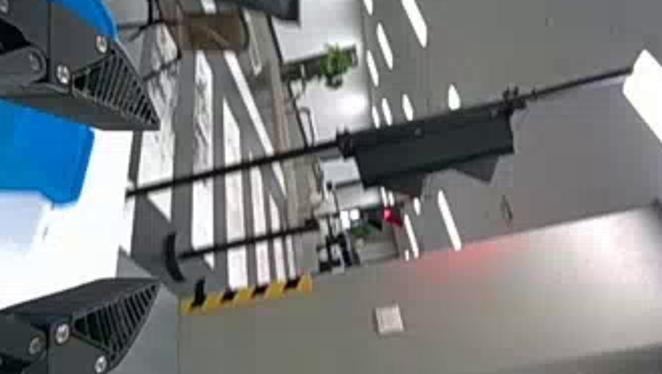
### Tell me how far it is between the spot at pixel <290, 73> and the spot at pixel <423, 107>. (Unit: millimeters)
roughly 2548 millimeters

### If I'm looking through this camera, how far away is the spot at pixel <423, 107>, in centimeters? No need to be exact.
roughly 642 centimeters

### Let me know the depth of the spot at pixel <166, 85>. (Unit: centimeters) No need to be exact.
roughly 310 centimeters

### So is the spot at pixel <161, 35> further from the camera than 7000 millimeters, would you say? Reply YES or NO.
NO

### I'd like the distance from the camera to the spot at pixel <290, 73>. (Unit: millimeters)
roughly 7694 millimeters

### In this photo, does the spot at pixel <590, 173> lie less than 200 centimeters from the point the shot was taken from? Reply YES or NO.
NO

